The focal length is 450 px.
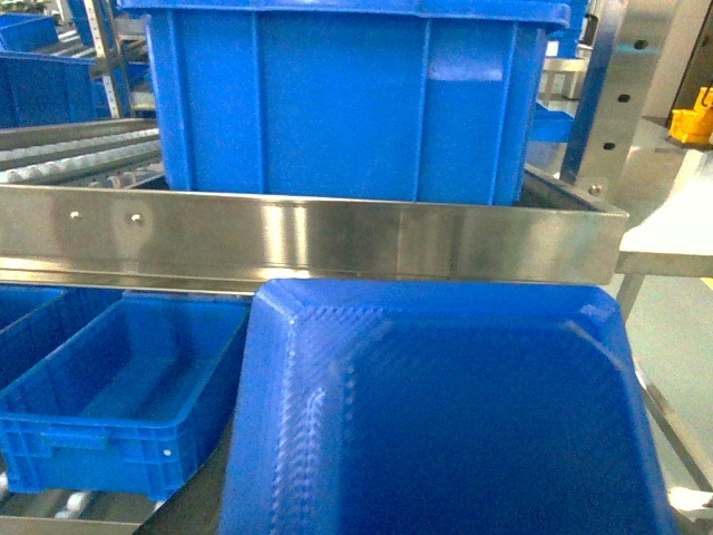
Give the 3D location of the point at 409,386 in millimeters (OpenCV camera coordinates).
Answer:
(7, 17, 72)

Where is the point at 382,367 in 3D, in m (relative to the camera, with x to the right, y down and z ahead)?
(0.003, 0.014, 0.073)

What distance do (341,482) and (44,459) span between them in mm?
863

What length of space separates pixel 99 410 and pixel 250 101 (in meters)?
0.82

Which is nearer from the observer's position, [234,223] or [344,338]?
[344,338]

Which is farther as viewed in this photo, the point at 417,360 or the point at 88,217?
the point at 88,217

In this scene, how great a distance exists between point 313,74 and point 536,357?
0.34 metres

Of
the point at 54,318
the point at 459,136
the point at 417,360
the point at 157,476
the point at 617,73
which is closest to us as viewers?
the point at 417,360

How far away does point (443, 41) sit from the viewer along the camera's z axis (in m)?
0.34

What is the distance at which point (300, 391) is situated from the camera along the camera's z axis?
0.07m

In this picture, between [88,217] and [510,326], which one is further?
[88,217]

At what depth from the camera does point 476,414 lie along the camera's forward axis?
0.232ft

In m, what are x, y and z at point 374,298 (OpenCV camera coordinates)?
(0.002, 0.004, 0.081)

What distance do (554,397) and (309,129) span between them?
342 mm

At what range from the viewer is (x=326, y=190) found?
0.40 metres

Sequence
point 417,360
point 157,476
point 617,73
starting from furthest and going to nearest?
point 157,476 > point 617,73 > point 417,360

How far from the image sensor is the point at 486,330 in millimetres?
78

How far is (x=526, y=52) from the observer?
34.5 cm

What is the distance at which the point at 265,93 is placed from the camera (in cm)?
36.3

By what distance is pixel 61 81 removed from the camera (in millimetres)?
1061

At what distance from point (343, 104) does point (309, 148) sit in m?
0.05

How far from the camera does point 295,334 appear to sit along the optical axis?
7.7 cm
